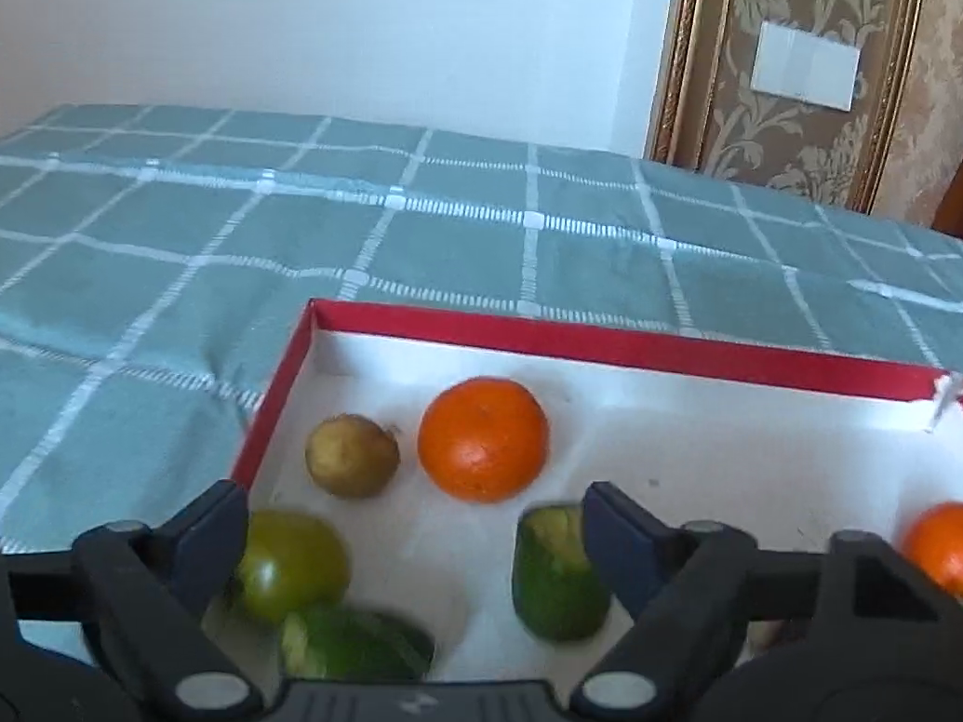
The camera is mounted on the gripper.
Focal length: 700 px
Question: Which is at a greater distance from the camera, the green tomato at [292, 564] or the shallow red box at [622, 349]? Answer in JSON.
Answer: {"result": "shallow red box"}

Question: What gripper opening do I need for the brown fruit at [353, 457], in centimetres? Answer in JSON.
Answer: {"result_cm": 3.1}

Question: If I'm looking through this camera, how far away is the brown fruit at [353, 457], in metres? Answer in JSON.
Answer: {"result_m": 0.223}

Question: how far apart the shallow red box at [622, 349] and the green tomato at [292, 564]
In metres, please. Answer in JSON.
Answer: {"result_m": 0.164}

